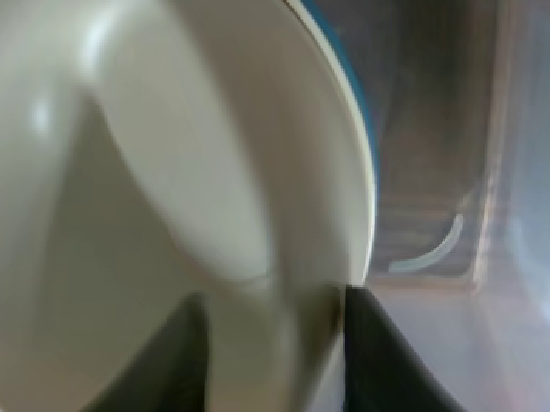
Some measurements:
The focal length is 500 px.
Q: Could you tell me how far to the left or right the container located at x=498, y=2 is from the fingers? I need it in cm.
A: right: 8.4
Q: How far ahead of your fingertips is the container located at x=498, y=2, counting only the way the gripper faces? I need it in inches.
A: 4.4
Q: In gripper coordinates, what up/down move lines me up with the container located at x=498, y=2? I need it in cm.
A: up: 4.0
